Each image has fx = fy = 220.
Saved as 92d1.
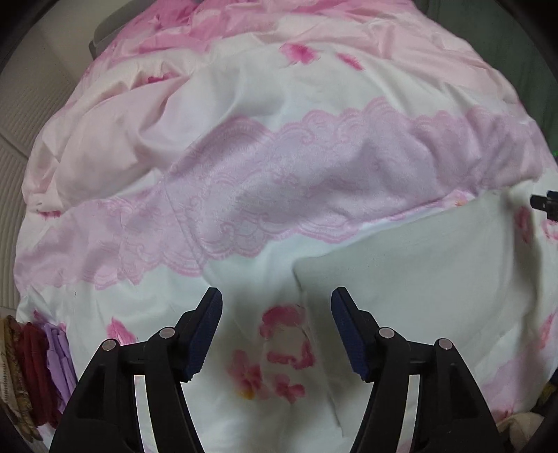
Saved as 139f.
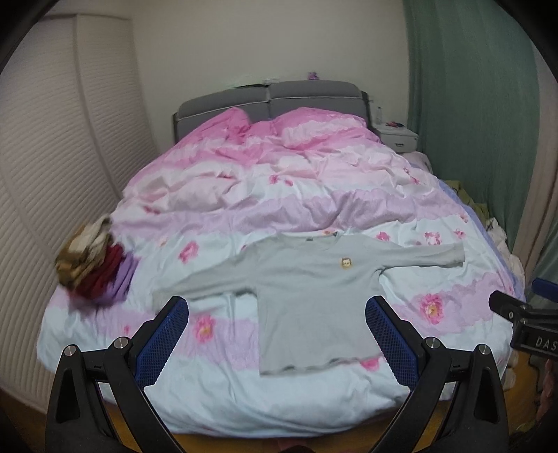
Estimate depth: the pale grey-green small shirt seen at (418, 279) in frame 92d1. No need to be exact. 16 centimetres
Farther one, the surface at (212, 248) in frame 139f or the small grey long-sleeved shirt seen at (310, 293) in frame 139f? The surface at (212, 248) in frame 139f
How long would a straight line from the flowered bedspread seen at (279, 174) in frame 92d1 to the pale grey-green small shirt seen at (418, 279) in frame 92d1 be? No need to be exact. 15 centimetres
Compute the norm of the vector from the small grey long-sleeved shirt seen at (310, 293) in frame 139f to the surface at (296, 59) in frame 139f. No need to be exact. 218 centimetres
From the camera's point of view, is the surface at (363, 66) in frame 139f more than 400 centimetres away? No
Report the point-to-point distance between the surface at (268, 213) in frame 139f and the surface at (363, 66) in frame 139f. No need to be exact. 213 centimetres
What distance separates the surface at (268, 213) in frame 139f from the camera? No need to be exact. 64 centimetres
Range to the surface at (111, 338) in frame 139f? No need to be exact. 42 centimetres
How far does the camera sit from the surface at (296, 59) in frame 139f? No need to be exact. 158 centimetres
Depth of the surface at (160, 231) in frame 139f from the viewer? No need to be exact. 71 centimetres
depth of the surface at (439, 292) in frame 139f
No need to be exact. 43 centimetres
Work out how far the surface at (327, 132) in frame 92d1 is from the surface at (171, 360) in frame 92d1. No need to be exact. 18 centimetres
